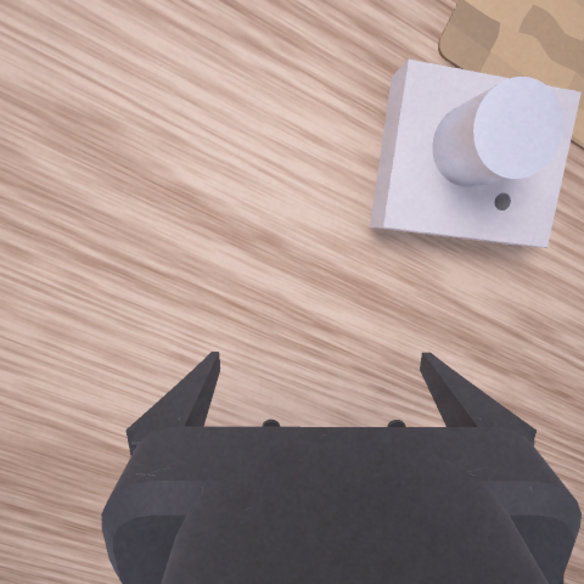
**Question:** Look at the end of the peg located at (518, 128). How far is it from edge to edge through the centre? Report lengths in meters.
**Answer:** Approx. 0.045 metres.

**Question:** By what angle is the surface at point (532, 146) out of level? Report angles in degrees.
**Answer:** Approx. 0°.

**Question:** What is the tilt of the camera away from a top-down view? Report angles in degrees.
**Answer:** Approx. 12°.

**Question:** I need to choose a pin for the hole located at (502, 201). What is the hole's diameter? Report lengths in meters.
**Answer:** Approx. 0.010 metres.

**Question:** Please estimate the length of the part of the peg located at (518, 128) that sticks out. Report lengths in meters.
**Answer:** Approx. 0.040 metres.

